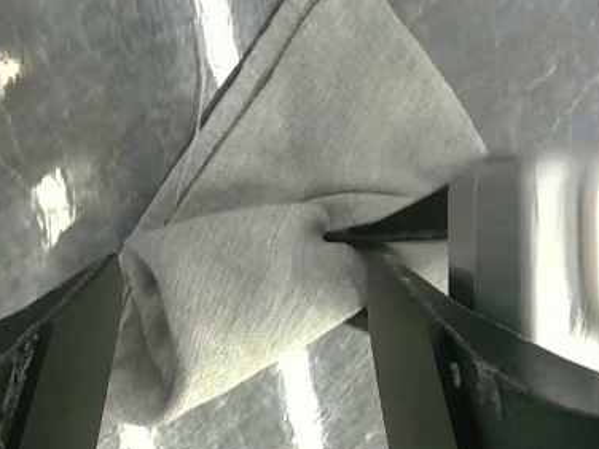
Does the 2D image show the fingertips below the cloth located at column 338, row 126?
yes
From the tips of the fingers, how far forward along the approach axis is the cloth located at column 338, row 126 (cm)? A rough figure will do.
approximately 12 centimetres
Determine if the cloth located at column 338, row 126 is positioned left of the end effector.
no
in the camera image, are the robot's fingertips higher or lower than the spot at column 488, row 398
higher
